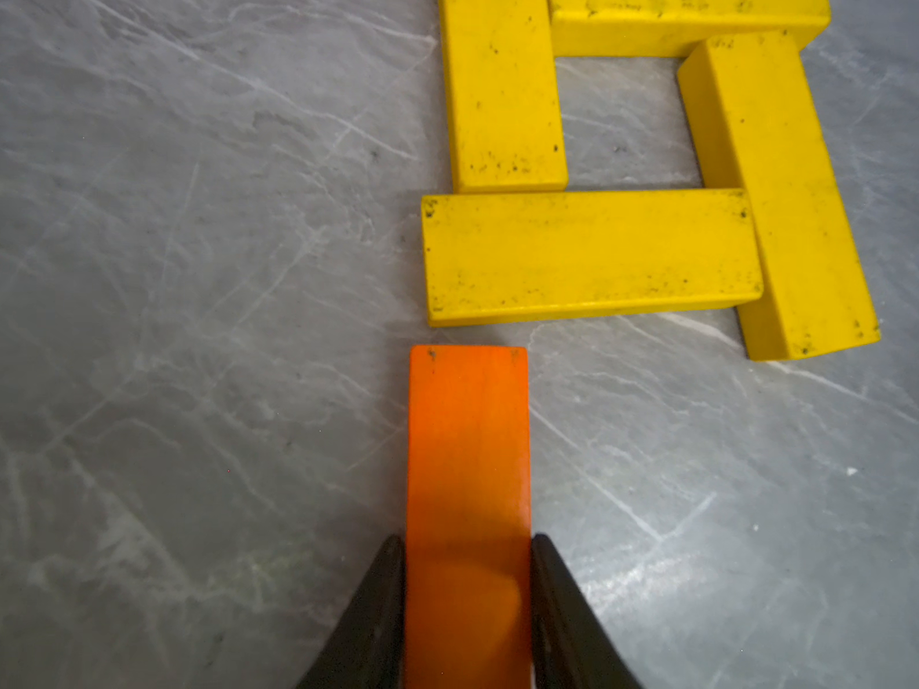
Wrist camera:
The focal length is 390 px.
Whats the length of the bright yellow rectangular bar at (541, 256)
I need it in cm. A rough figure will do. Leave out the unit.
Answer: 9
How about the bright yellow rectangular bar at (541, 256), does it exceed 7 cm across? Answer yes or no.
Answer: no
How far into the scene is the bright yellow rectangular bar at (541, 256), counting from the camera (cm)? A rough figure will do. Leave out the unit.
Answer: 10
